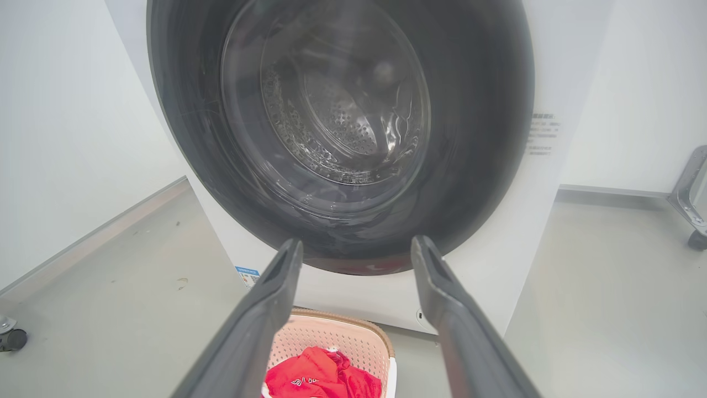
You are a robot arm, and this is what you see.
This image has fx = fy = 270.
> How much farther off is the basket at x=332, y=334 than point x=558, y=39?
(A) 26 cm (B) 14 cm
A
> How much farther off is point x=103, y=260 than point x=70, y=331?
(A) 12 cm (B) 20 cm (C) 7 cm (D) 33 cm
B
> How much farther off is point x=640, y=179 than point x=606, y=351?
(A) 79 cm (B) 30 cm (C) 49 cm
B
